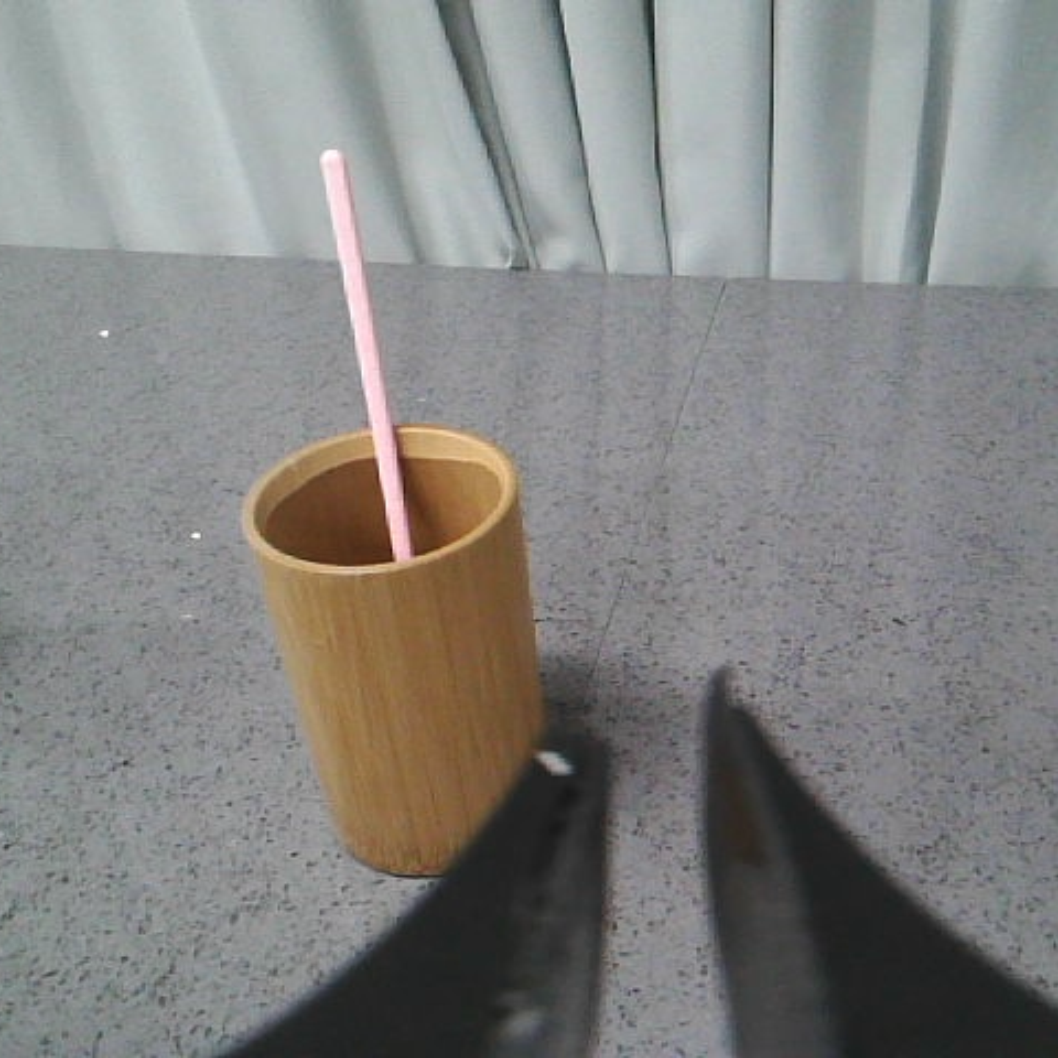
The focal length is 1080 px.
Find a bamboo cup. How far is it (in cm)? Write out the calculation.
Location: (408, 655)
Opposite edges: (291, 682), (532, 611)
Apparent span = √((532 − 291)² + (682 − 611)²) = 251 px
Physical span ≈ 7.6 cm
Distance from the camera = focal length × physical span ÷ apparent span = 1080 × 7.6 ÷ 251 = 32.7 cm
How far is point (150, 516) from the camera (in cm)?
55.9
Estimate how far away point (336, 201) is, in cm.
34.4
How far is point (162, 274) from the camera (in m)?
0.83
